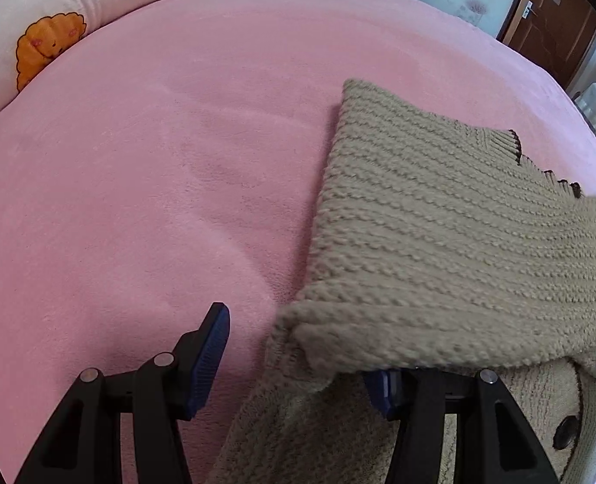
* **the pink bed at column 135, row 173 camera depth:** 14.8 cm
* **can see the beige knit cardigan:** yes
